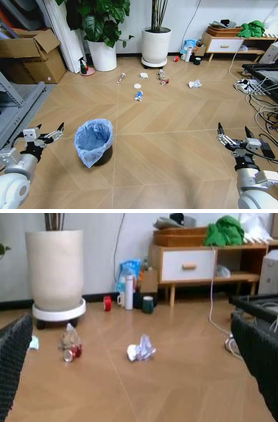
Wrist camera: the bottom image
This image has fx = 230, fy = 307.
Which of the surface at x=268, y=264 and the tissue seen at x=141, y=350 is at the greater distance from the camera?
the surface at x=268, y=264
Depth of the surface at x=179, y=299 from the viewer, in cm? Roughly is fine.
232 cm
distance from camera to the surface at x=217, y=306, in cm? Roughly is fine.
215 cm
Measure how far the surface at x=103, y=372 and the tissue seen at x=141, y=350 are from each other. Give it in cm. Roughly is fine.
24 cm
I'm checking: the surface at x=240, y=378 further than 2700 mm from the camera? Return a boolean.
false
